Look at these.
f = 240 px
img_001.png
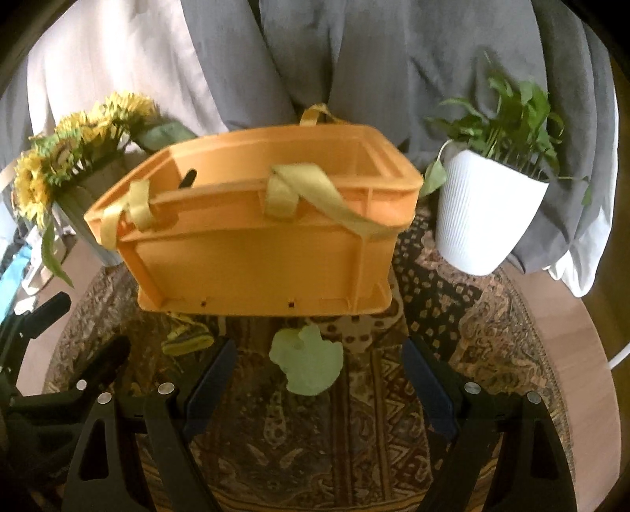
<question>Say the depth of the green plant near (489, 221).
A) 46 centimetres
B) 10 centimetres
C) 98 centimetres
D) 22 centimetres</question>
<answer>D)</answer>
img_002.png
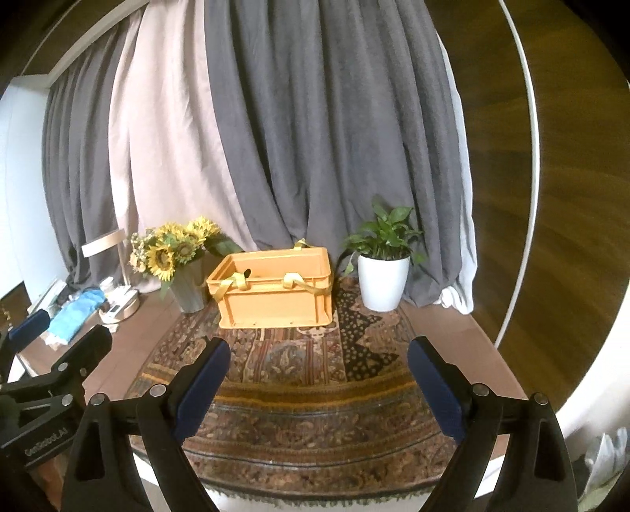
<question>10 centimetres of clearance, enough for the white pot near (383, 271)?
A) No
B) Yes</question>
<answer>A)</answer>
